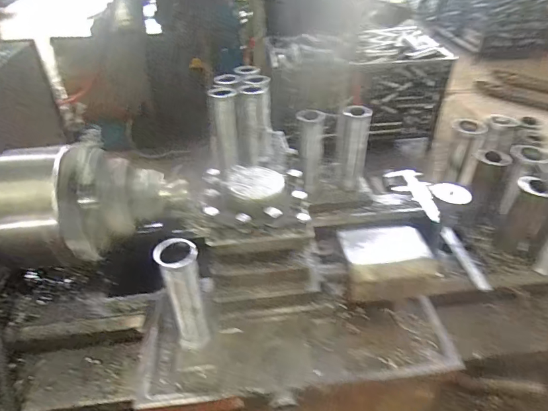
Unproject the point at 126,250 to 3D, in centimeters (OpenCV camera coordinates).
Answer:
(-32.1, 9.7, 86.6)

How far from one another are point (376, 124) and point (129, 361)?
83.77 inches

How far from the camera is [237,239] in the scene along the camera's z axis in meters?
0.569

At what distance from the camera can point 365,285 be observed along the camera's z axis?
2.037 ft

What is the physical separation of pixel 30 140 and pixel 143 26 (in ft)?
5.965

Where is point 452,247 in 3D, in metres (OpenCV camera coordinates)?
(0.352, 0.083, 0.783)

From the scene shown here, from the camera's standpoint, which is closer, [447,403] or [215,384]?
[215,384]

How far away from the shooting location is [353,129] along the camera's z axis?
836mm

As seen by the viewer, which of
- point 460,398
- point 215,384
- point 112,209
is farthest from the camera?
point 460,398

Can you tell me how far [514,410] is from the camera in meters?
0.877

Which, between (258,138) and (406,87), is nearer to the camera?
(258,138)

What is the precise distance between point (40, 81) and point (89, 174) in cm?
44.9

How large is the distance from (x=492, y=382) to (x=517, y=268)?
0.303 meters

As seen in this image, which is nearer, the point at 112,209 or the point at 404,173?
the point at 112,209

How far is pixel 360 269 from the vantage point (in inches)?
23.94

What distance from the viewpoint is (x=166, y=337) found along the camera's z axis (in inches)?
25.81

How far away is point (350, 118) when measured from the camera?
2.701 feet

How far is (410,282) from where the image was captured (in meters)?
0.618

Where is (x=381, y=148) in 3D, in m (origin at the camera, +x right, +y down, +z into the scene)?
(0.691, -0.364, 2.550)

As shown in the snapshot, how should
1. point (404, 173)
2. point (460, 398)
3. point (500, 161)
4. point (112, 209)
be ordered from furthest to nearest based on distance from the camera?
point (404, 173) → point (460, 398) → point (500, 161) → point (112, 209)

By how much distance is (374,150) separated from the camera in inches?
100.56

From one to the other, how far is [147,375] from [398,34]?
7.933 ft

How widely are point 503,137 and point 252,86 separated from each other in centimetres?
54.3
